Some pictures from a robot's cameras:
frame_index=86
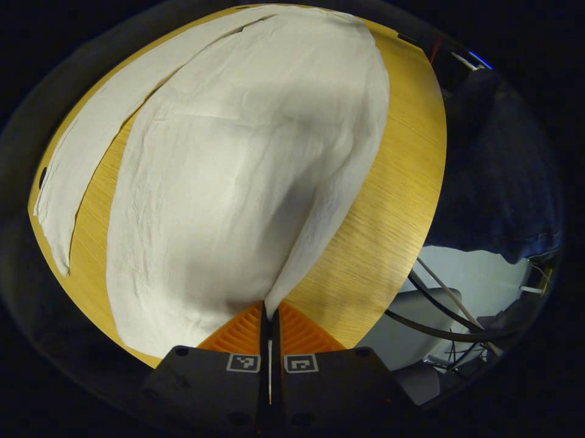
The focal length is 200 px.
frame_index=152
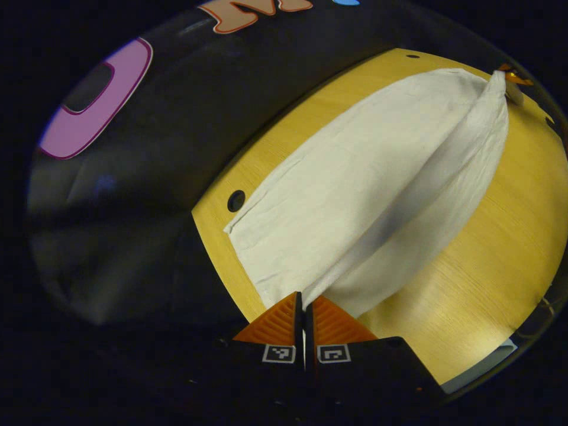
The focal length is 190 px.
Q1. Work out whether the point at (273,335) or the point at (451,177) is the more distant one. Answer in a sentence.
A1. The point at (451,177) is deeper.

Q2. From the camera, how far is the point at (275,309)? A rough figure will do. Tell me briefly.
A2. About 11 centimetres.

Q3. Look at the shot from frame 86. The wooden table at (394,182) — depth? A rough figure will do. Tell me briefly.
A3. Approximately 14 centimetres.

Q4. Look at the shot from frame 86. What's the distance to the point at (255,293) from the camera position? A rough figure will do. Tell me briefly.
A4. 14 centimetres.

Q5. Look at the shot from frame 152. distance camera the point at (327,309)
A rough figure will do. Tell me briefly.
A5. Close to 11 centimetres.

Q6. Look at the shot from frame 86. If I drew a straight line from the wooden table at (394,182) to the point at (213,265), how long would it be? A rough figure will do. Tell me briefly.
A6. Around 16 centimetres.

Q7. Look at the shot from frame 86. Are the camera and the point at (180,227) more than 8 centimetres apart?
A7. yes

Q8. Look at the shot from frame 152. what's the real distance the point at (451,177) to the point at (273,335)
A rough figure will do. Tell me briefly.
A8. roughly 26 centimetres

